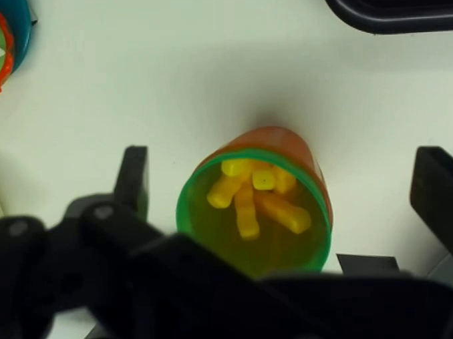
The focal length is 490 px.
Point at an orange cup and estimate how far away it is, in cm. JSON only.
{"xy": [283, 250], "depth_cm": 26.8}
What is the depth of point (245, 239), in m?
0.28
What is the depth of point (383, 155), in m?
0.31
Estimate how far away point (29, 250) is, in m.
0.10
